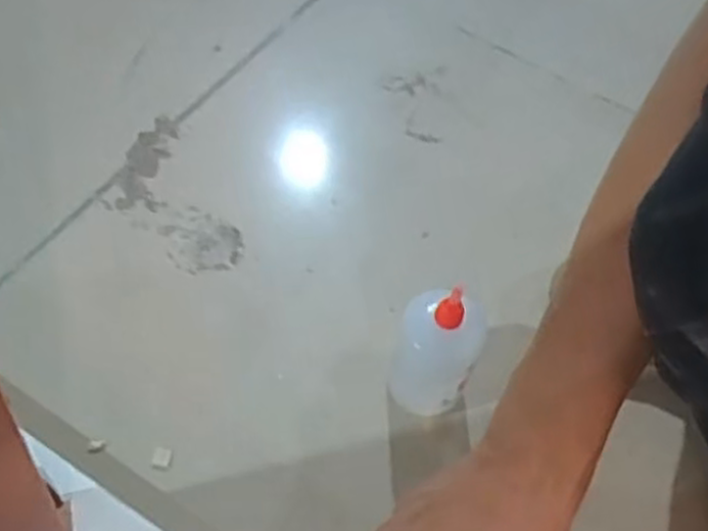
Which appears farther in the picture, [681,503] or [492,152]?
[492,152]

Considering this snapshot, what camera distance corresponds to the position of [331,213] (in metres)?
0.638

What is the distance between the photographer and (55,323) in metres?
0.559

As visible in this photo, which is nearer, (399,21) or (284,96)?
(284,96)

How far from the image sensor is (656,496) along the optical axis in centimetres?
52.1

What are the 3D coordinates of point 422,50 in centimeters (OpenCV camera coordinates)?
(6.4, -20.2, 74.6)

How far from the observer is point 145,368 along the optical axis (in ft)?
1.814

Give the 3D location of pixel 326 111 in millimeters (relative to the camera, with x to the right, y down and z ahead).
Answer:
(-24, -133, 689)

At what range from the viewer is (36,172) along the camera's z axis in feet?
2.158

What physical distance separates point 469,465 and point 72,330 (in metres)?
0.313

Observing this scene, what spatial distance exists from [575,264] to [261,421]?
0.257 m

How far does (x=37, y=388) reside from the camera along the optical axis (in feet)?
1.741

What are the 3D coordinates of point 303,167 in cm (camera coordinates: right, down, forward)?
(-4.1, -8.0, 65.4)

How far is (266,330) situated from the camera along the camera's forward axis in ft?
1.912

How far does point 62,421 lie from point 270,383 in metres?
0.139

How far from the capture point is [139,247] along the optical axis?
24.00 inches

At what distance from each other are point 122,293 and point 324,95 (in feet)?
0.822

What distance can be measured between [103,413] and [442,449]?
0.228 metres

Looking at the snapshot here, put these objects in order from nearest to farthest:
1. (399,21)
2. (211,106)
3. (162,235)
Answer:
(162,235) → (211,106) → (399,21)

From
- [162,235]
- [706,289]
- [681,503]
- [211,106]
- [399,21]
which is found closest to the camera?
[706,289]

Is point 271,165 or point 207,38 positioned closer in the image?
point 271,165

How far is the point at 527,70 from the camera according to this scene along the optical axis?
2.459 feet

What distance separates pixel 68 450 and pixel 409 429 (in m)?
0.223
